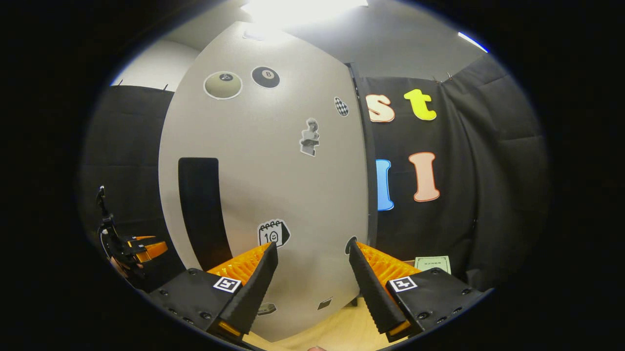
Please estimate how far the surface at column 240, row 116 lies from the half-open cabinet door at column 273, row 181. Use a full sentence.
A straight line from the surface at column 240, row 116 to the half-open cabinet door at column 273, row 181 would be 90 mm long.

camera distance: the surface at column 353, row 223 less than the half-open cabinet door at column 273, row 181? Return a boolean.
false

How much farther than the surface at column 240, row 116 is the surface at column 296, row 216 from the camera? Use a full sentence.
The surface at column 296, row 216 sits deeper in the scene than the surface at column 240, row 116, by 55 mm.

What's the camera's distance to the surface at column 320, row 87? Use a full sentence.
Seen from the camera, the surface at column 320, row 87 lies at a depth of 246 mm.

